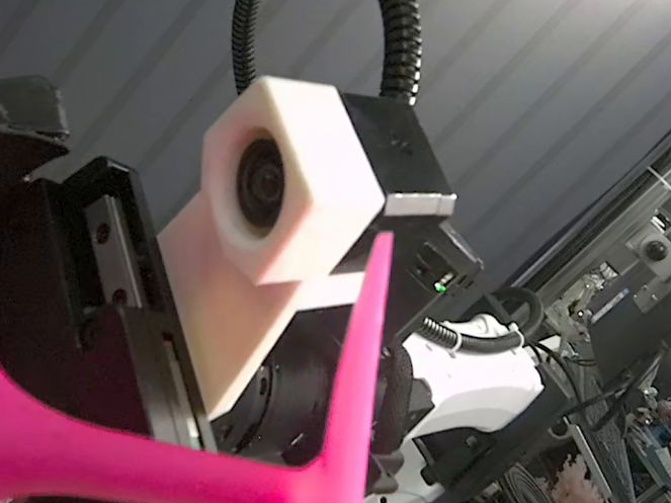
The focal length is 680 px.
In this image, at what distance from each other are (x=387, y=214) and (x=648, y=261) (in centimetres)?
76.9

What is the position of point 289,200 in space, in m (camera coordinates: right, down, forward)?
(-0.010, -0.010, 0.138)

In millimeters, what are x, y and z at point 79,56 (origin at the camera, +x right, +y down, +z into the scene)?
(-247, -176, 630)

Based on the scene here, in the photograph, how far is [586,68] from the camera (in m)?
0.724

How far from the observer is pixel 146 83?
2.144 feet

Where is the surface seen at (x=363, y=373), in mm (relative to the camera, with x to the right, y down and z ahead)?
(4, 15, 95)

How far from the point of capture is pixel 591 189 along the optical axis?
2.630 ft

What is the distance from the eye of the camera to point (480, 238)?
31.90 inches

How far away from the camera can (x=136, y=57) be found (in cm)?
64.0

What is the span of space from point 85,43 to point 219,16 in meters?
0.129

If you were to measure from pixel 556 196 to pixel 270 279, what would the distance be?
2.321 feet

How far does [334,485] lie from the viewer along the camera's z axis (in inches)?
3.45

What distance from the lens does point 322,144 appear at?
0.138 metres

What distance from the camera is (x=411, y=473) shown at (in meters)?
0.529

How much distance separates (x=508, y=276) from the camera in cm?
84.4
